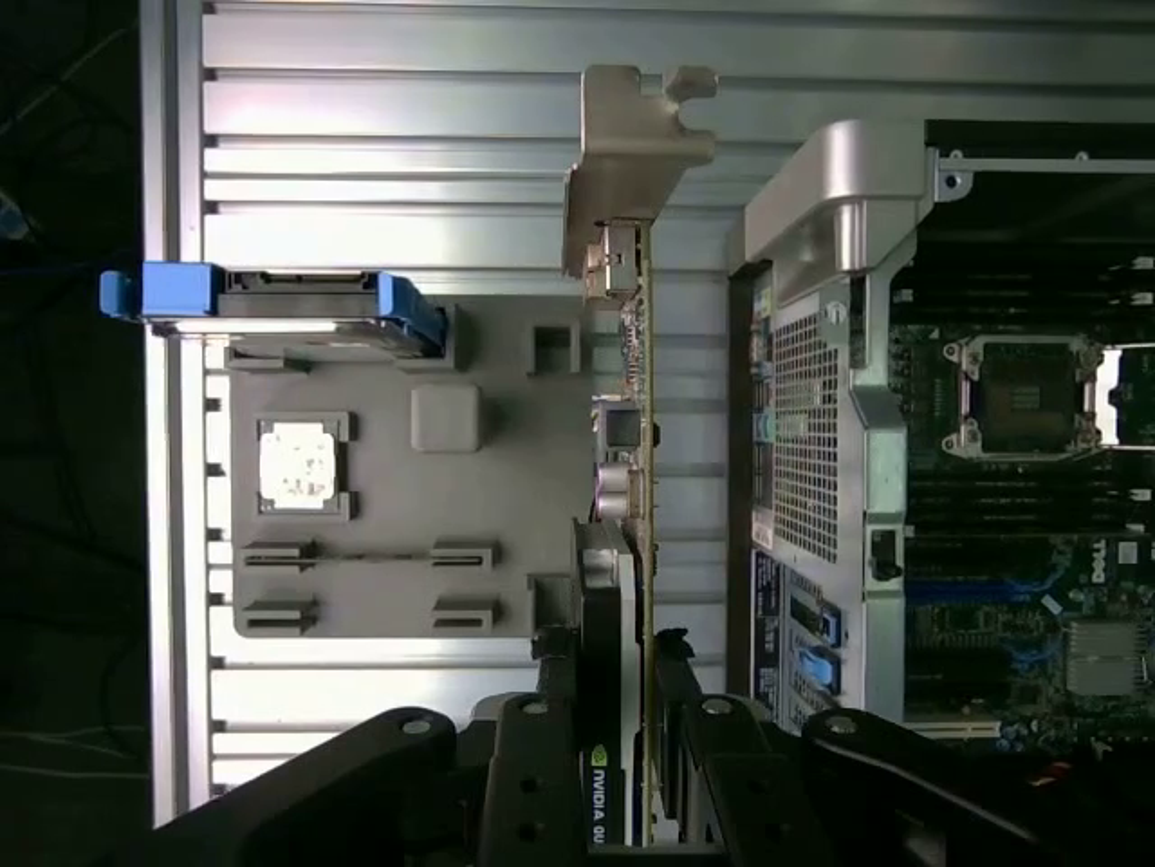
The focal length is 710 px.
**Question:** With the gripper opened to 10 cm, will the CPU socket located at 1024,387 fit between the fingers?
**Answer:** yes

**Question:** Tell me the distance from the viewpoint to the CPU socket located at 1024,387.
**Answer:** Estimated at 16.6 in.

